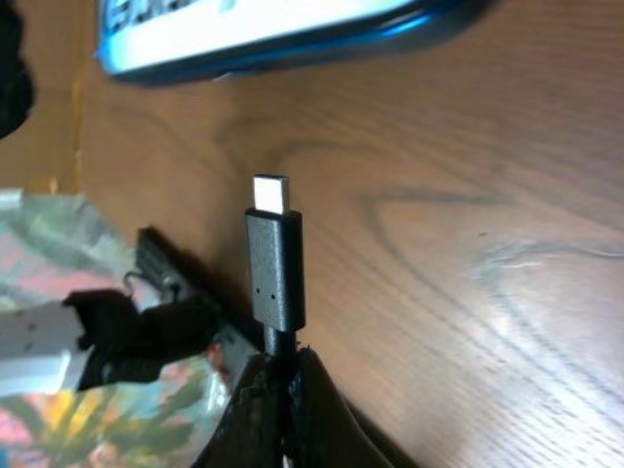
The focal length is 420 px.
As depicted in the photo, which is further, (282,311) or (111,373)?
(111,373)

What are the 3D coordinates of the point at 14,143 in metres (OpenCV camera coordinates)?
(-0.540, -0.165, 0.713)

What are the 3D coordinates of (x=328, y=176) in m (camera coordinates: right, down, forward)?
(0.012, -0.046, 0.342)

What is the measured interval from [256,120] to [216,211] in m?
0.118

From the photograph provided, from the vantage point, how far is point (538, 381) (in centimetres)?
24.9

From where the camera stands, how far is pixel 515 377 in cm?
25.7

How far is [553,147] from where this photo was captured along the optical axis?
23.2cm

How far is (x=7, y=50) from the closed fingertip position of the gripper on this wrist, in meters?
0.183

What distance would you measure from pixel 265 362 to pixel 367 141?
0.249 meters

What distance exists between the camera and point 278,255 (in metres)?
0.087

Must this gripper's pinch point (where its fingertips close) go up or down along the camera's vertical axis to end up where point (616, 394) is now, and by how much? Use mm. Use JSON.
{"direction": "down", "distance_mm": 46}

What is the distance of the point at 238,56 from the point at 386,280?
0.274 meters

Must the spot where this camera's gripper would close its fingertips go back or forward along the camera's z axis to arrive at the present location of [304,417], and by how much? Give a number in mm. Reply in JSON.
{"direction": "back", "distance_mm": 23}

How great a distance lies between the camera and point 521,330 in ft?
0.826

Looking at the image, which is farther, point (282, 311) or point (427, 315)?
point (427, 315)

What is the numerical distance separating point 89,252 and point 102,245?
3.3 centimetres

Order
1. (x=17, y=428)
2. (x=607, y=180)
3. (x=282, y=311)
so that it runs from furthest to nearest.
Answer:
(x=17, y=428) > (x=607, y=180) > (x=282, y=311)

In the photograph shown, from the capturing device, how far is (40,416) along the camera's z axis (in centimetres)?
101.8

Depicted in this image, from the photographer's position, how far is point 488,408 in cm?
27.0

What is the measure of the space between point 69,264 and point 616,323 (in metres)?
0.967

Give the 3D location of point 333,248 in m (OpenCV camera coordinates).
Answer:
(0.017, 0.012, 0.347)

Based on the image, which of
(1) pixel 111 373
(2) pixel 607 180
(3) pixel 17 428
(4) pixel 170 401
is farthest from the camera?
(4) pixel 170 401

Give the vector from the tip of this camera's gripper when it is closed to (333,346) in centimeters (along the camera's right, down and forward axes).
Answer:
(2.7, 5.9, 26.1)

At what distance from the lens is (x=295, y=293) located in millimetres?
90

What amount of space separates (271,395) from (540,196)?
21.4 centimetres

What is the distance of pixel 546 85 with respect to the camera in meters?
0.231

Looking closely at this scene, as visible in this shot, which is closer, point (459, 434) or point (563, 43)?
point (563, 43)
